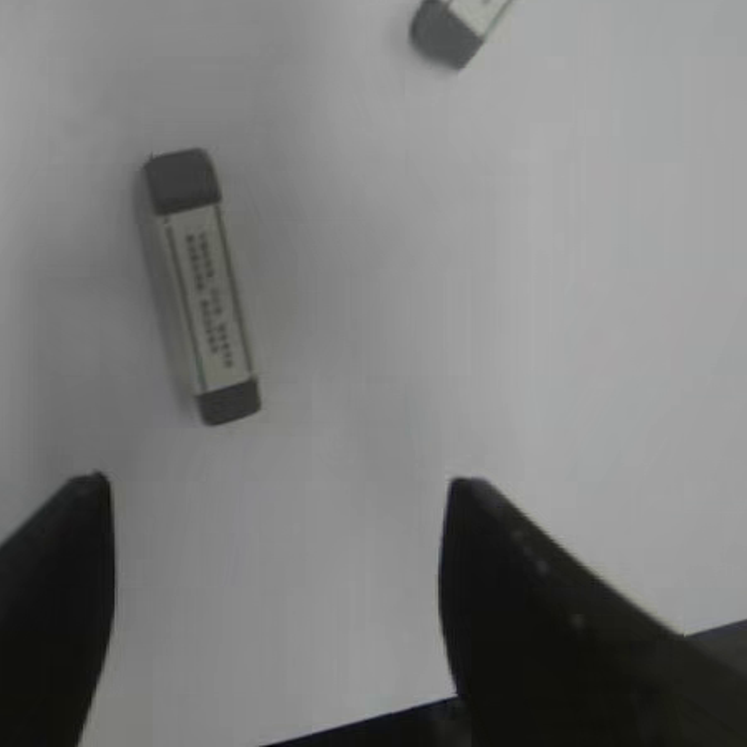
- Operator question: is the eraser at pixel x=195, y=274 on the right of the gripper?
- nope
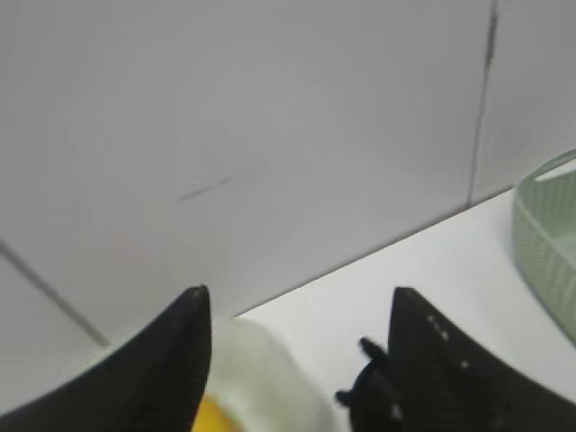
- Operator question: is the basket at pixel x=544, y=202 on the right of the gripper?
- yep
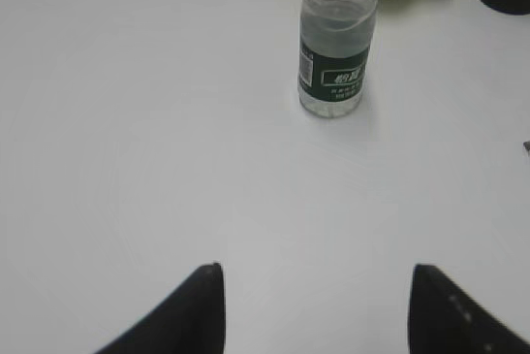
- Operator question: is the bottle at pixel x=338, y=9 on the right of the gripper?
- yep
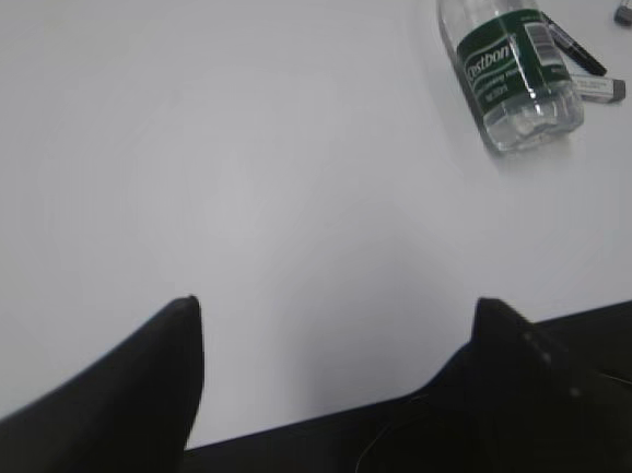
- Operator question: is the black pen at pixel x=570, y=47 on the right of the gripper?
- yep
